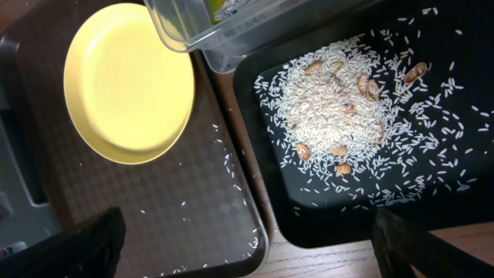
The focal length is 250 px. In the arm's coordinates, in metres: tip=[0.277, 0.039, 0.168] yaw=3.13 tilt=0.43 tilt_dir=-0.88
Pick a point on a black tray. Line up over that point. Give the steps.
Black tray: pixel (325, 226)
Spot straight below the gripper: (293, 155)
Gap right in the picture ≈ 0.035 m
Gap up in the picture ≈ -0.072 m
Picture right, in the arm's axes = (cos(yaw), sin(yaw)) = (cos(3.13), sin(3.13)) = (-1.000, 0.012)
Picture up, in the arm's axes = (-sin(yaw), cos(yaw)) = (-0.012, -1.000)
Move = gap right * picture right + gap up * picture up = 0.035 * (-1.000, 0.012) + (-0.072) * (-0.012, -1.000) = (-0.034, 0.072) m
New position = tip + move = (0.277, 0.039) + (-0.034, 0.072) = (0.243, 0.111) m
Distance to move = sqrt((-0.034)^2 + 0.072^2) = 0.080 m
Already lined up (within 0.02 m)? 0.080 >= 0.02, so no
